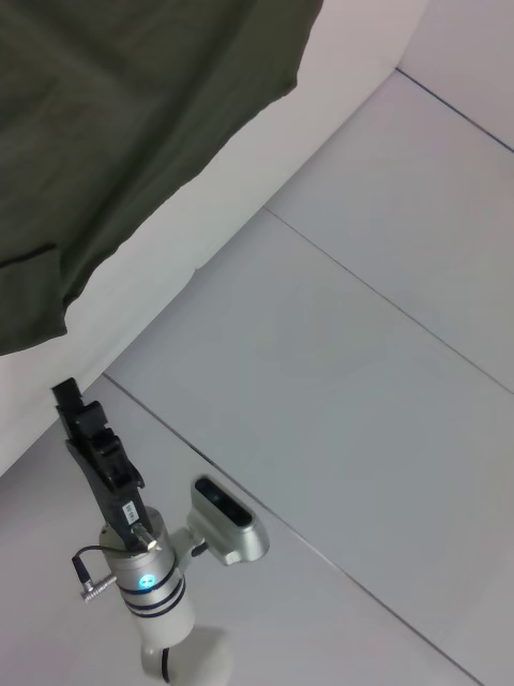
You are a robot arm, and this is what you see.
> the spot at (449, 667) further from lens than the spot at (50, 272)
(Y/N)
Y
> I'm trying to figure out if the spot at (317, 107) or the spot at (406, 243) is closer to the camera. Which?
the spot at (317, 107)
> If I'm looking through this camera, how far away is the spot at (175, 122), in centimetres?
52.4 cm
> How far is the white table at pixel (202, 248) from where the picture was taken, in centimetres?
90.4 cm
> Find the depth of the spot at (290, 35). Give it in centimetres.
63.7 cm
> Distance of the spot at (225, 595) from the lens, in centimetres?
84.1 cm
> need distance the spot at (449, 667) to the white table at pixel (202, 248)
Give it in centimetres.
63.5 cm
